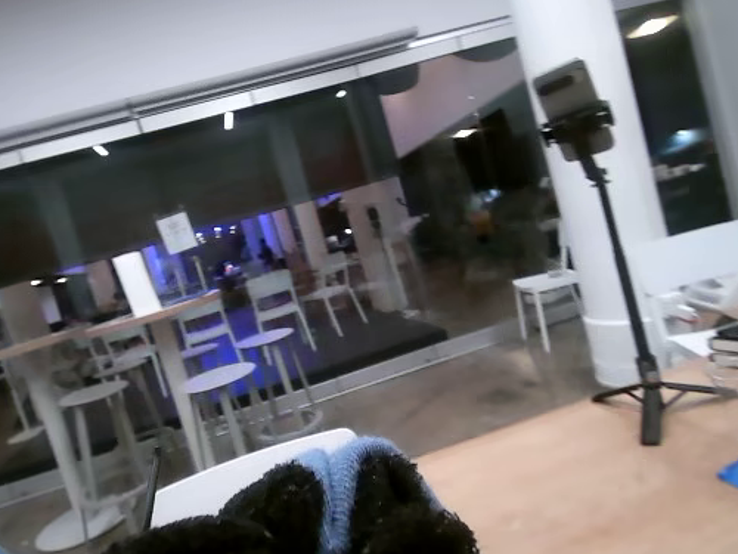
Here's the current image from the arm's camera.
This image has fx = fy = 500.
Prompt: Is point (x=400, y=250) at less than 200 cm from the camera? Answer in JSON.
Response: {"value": false}

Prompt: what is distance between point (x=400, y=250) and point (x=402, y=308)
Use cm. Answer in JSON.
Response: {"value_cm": 44.1}

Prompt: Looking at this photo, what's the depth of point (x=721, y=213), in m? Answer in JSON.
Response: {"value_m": 4.755}

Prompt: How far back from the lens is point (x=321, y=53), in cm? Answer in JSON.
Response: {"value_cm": 319.8}

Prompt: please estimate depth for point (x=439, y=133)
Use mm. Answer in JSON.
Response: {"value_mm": 3800}

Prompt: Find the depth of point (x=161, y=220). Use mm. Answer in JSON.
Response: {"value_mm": 3186}

